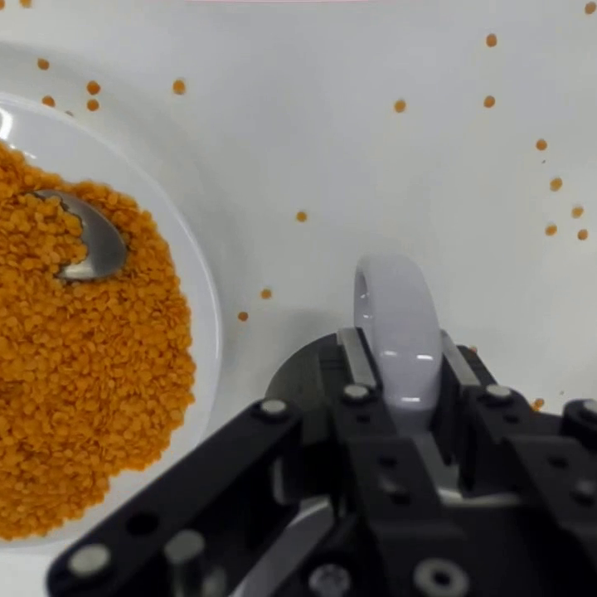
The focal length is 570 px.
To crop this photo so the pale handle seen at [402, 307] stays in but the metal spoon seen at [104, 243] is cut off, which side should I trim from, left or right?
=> Left.
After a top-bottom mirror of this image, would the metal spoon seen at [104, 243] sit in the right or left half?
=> Left.
